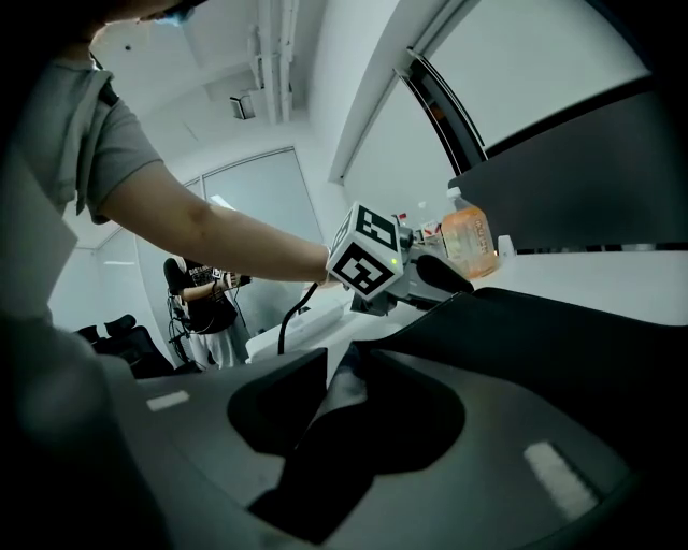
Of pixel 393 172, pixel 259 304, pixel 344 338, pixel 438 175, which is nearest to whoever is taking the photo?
pixel 344 338

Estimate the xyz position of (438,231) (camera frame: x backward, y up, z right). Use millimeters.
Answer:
(-497, 135, 305)

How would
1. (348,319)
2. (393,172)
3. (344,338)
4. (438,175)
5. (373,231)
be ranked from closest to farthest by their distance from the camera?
(373,231) < (344,338) < (348,319) < (438,175) < (393,172)

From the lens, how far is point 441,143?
537 millimetres

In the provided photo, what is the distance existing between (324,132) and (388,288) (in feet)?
5.925

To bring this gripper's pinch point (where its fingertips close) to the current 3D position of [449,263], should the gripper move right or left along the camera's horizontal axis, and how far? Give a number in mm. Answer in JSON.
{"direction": "right", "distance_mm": 163}

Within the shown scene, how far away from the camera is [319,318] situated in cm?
30.8

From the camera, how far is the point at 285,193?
1.599 meters

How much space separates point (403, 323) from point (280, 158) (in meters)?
2.097

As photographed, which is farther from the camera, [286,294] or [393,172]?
[286,294]

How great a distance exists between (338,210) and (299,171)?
640 millimetres

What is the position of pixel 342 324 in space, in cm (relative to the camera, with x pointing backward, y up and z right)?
(-33.1, -11.3, -1.1)

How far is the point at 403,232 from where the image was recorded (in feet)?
0.643

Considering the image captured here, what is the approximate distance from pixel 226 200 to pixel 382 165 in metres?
1.636

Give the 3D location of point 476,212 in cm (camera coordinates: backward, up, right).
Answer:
(-27.4, 12.4, 26.9)

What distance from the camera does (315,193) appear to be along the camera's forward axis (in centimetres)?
165.8

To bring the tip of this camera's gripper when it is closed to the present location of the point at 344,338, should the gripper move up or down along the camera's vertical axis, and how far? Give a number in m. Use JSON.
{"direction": "down", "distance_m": 0.064}

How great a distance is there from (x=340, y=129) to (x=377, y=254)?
135.6 cm

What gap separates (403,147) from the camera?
0.739 meters

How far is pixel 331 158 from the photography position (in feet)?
4.505

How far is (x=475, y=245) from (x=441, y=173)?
0.547m

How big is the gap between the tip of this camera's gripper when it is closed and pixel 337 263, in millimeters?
94

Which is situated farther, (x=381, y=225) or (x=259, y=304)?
(x=259, y=304)

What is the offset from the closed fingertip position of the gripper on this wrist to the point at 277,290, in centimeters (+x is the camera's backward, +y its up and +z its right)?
(-145.2, -14.1, -70.0)

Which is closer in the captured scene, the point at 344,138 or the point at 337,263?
the point at 337,263

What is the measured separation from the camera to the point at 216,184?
140.2cm

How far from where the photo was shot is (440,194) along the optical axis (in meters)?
0.672
